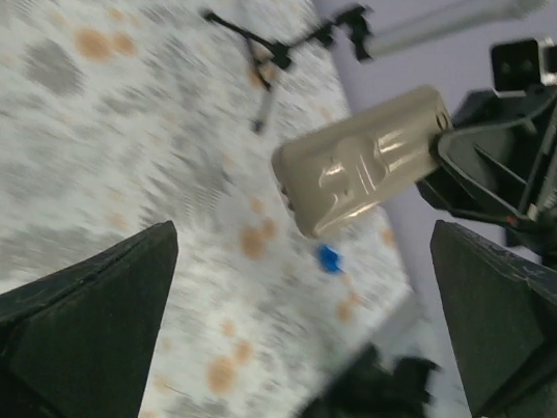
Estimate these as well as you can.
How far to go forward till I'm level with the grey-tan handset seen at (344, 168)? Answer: Roughly 6.2 centimeters.
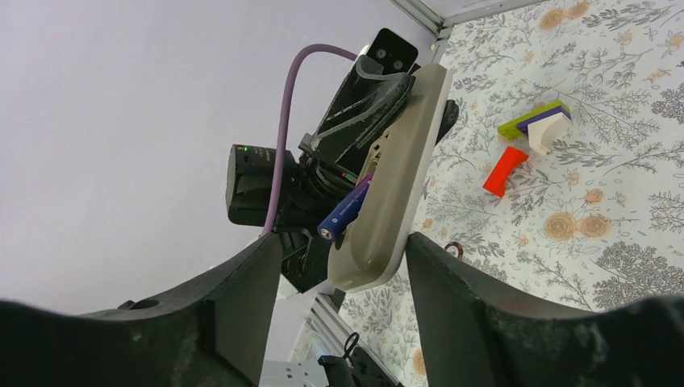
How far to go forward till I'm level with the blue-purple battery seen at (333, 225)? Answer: Roughly 1.2 centimeters.
